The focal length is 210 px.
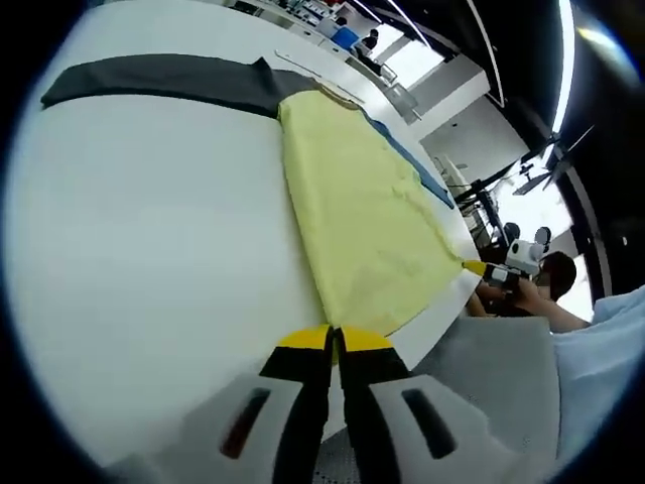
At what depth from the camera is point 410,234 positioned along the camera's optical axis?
275 mm

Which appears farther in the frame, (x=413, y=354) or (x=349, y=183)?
(x=349, y=183)

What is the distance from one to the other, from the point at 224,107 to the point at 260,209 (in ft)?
0.396

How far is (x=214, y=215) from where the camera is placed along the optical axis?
11.5cm

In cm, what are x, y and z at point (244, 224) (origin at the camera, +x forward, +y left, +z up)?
(12.8, 5.6, 0.7)

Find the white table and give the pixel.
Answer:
[140, 262]

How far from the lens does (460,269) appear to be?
0.372 meters

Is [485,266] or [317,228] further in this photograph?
[485,266]

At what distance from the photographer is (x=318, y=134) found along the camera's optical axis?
230 mm

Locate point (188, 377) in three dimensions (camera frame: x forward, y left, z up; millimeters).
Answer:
(67, 69, -68)

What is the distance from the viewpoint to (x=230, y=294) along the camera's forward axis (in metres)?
0.103

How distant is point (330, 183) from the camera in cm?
20.0

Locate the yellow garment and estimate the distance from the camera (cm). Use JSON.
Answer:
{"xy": [359, 207], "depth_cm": 21.6}

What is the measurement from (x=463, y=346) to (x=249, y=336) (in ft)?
0.927

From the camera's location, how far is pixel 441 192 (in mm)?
600

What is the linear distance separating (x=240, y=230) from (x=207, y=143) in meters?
0.078

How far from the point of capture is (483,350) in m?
0.201

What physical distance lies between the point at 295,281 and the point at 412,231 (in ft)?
0.673

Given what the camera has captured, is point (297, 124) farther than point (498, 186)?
No

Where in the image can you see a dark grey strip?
[161,81]
